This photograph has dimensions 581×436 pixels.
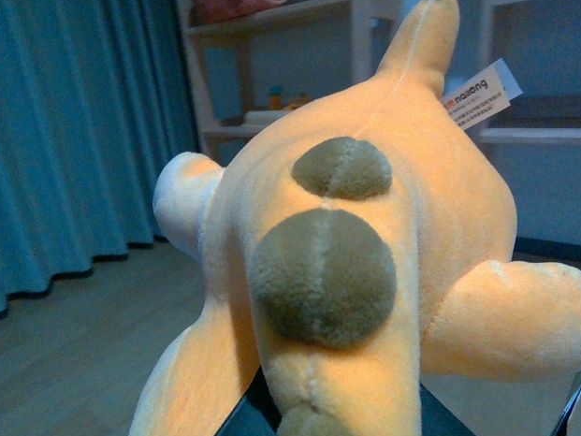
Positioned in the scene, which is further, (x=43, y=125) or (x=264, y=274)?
(x=43, y=125)

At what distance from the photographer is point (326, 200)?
6.8 centimetres

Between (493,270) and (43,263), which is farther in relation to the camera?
(43,263)

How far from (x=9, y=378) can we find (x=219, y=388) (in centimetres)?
118.1

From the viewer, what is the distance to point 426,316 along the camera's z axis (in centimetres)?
10.8

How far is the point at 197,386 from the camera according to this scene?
0.325 ft

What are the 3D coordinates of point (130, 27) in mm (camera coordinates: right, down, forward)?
(-631, -751, 1460)

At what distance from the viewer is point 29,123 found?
1.293 metres

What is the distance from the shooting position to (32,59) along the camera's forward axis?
1259 millimetres

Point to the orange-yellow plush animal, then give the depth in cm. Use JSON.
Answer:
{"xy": [364, 238], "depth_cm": 6.4}

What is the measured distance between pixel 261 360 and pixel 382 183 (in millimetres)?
39

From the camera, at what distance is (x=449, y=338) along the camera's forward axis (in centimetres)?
10.8

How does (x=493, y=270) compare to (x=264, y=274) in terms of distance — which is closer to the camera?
(x=264, y=274)

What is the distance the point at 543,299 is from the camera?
0.357 ft

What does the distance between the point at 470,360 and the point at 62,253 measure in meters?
1.612

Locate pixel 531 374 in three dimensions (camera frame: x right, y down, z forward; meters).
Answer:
(0.071, 0.046, 0.109)

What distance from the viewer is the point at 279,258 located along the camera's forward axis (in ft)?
0.198

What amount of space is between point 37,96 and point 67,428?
1.064 metres
